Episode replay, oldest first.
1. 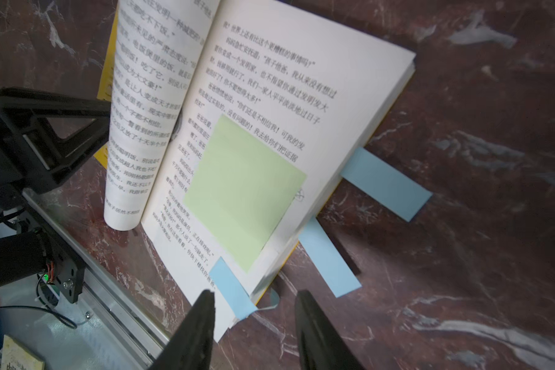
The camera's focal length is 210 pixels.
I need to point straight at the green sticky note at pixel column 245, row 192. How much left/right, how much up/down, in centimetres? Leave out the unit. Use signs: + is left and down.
0.7, -2.0
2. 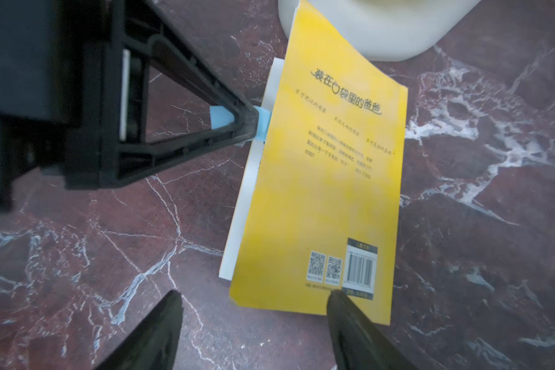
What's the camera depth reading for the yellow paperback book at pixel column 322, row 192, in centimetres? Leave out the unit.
15.3
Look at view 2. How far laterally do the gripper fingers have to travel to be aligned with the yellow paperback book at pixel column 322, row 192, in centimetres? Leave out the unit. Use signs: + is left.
-4.9
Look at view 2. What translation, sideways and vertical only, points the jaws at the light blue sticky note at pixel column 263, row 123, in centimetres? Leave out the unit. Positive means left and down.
-0.5, -5.9
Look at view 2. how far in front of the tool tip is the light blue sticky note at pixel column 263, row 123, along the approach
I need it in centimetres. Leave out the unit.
7.4
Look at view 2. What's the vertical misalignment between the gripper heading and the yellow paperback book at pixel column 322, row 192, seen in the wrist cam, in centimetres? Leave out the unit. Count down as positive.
-1.3
